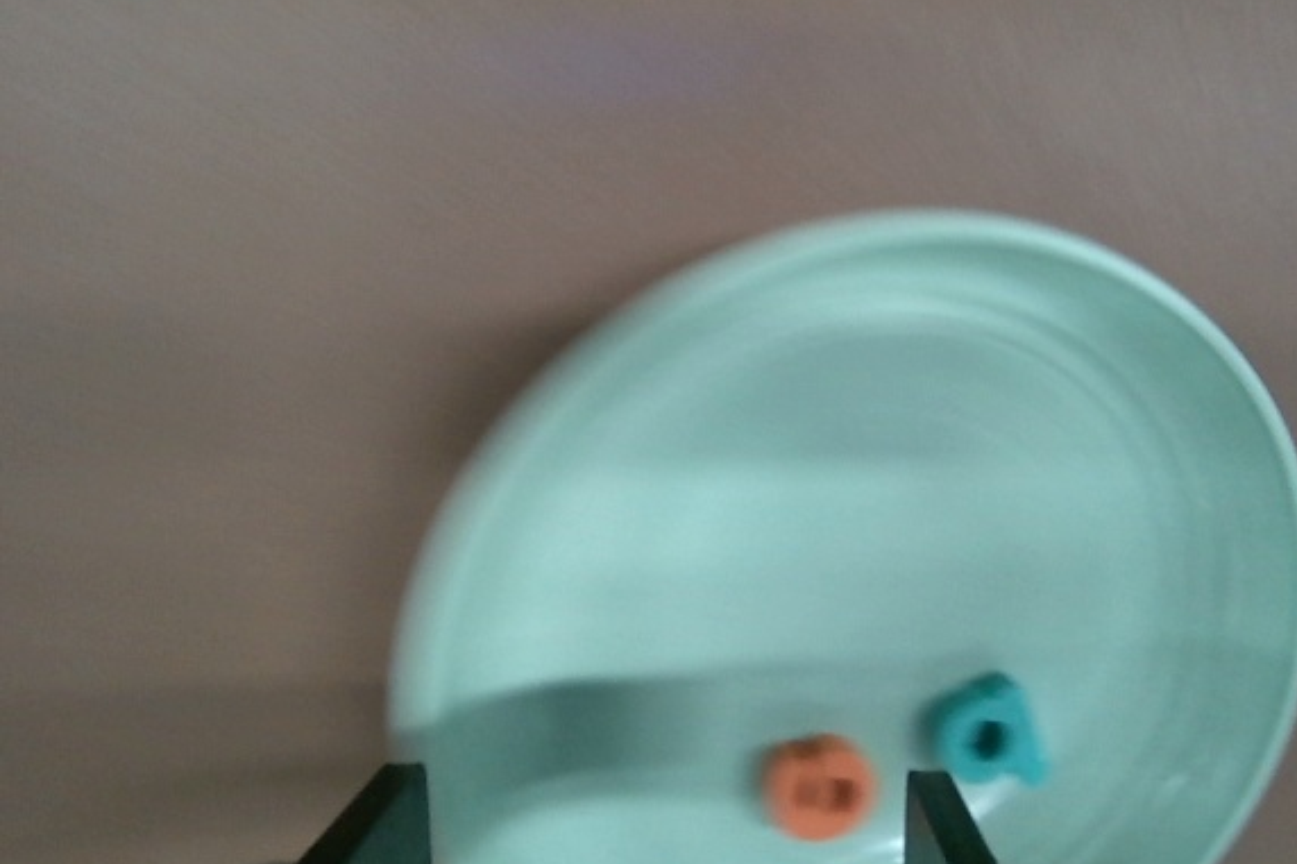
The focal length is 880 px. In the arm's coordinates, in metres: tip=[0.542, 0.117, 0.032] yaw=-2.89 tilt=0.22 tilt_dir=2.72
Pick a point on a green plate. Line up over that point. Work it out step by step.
Green plate: at (878, 461)
Going straight down, the gripper lands at: (655, 706)
Error right in the picture ≈ 0.050 m
Error up in the picture ≈ 0.054 m
Picture right, in the arm's axes = (cos(yaw), sin(yaw)) = (cos(-2.89), sin(-2.89)) = (-0.969, -0.249)
Picture up, in the arm's axes = (-sin(yaw), cos(yaw)) = (0.249, -0.969)
Move = error right × picture right + error up × picture up = 0.050 × (-0.969, -0.249) + 0.054 × (0.249, -0.969) = (-0.035, -0.065) m
Target = tip + move = (0.542, 0.117) + (-0.035, -0.065) = (0.507, 0.052) m
Length of the move = √((-0.035)² + (-0.065)²) = 0.074 m
Lined up before moving (within 0.02 m)? 0.074 ≥ 0.02, so no
